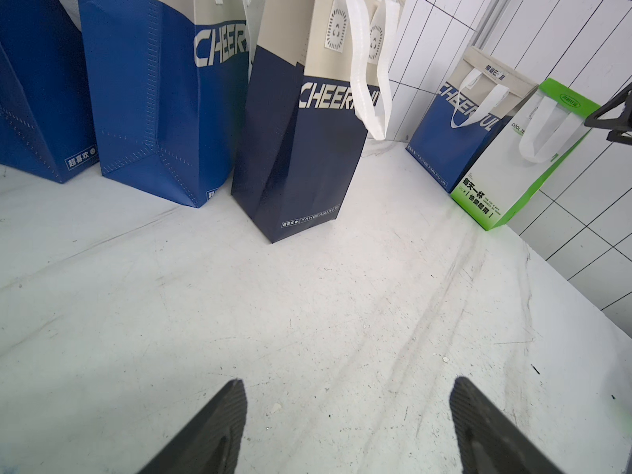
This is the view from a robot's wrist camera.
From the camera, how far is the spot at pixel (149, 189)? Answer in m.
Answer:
about 0.328 meters
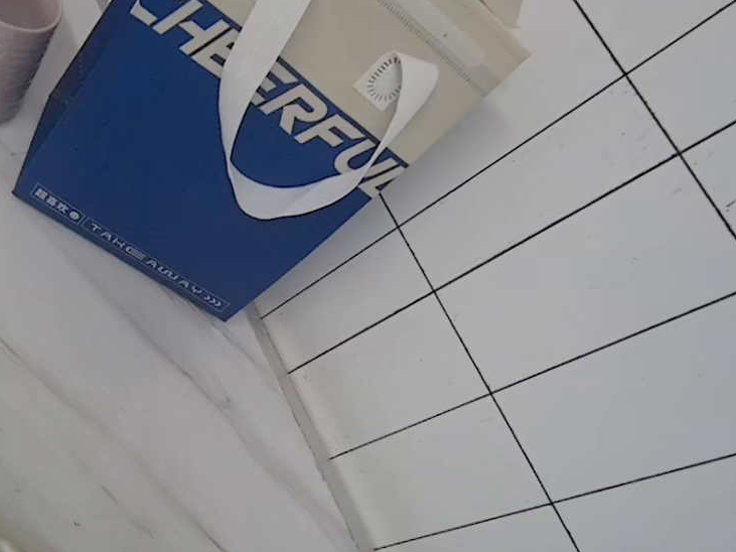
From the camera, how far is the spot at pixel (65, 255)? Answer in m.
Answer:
about 0.457 meters
